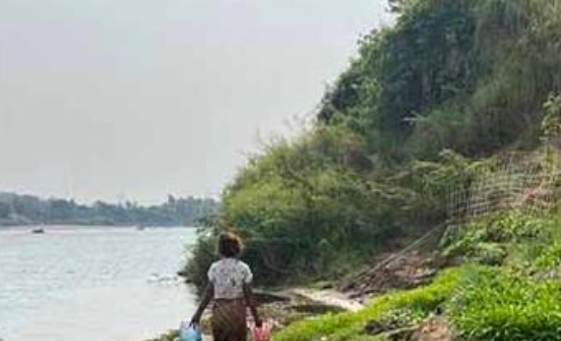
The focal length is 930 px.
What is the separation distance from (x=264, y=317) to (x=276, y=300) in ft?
13.0

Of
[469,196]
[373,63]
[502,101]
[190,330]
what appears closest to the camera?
[190,330]

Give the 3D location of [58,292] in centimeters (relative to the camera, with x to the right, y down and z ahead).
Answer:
(-1044, 576, 4372)

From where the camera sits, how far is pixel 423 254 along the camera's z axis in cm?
2231

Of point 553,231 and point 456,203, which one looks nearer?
point 553,231

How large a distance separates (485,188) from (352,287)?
4.13 meters

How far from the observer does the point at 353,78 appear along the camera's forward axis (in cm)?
3535

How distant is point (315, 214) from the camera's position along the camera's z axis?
2763 centimetres

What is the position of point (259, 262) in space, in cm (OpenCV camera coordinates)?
(-64, 291, 2905)

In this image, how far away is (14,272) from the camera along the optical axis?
204 ft

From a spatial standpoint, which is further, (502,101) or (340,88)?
(340,88)

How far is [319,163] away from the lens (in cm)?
3020

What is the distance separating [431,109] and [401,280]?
9284mm

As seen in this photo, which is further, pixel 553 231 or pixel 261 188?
pixel 261 188

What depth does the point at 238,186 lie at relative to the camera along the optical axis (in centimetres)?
3385

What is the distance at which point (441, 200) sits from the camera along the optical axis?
80.2 ft

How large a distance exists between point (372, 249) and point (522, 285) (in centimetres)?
1745

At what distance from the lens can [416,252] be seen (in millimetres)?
22687

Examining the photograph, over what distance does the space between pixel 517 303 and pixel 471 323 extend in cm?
43

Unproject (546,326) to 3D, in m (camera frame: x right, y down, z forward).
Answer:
(2.13, 1.25, 7.28)

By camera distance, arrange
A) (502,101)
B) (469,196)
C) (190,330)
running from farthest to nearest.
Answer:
(502,101), (469,196), (190,330)

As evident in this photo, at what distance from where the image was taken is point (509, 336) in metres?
7.45

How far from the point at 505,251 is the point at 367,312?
11.8ft
